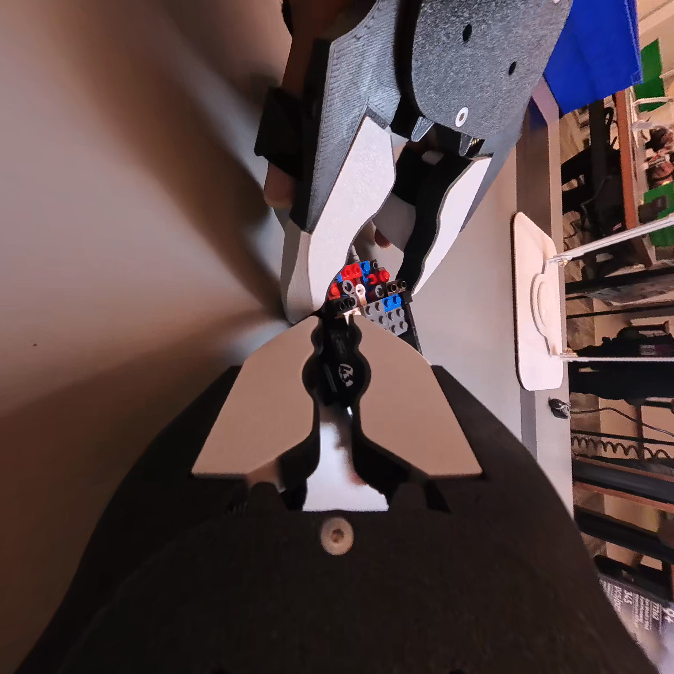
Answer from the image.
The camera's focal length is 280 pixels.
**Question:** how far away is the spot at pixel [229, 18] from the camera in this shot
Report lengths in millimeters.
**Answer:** Approximately 142 mm.

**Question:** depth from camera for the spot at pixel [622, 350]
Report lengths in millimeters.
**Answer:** Approximately 1750 mm.

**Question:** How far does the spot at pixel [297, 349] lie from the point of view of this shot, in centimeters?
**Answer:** Approximately 10.3 cm.

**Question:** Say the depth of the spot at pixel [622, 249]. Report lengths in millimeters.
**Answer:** Approximately 1433 mm.

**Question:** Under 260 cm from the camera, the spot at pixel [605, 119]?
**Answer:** Yes.

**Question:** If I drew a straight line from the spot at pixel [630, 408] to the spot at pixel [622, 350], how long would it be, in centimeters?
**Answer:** Approximately 253.4 cm.

